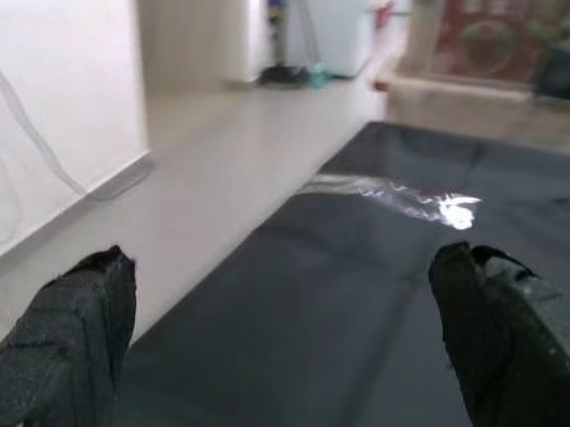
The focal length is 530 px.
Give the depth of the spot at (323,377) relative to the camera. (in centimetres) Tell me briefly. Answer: Approximately 31.9 centimetres.
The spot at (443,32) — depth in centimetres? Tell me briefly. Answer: Roughly 98.8 centimetres from the viewpoint.
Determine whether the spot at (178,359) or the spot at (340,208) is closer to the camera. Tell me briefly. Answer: The spot at (178,359) is closer to the camera.
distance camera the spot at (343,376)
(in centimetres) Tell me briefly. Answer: 32.1 centimetres, roughly.
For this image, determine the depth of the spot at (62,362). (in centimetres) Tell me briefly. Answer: About 6.6 centimetres.
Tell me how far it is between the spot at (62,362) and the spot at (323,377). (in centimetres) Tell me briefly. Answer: roughly 27.0 centimetres
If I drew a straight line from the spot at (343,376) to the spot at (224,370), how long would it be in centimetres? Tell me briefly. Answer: It comes to 7.2 centimetres.
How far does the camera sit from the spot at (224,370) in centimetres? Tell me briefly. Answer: Its depth is about 31.8 centimetres.
